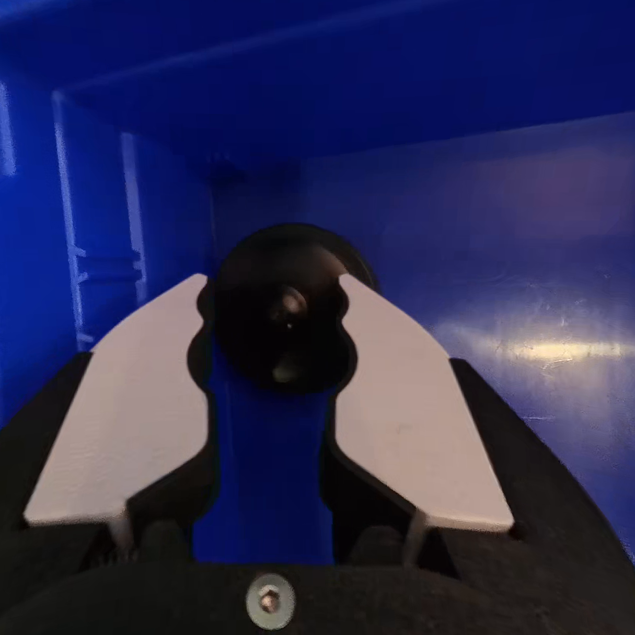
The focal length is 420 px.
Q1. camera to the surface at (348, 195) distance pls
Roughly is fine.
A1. around 0.17 meters

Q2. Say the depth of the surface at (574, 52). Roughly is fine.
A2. around 0.11 meters

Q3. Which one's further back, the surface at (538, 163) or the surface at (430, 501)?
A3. the surface at (538, 163)

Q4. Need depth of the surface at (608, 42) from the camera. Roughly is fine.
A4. around 0.11 meters

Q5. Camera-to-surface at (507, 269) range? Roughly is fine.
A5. around 0.16 meters

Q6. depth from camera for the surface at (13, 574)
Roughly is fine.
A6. around 0.05 meters

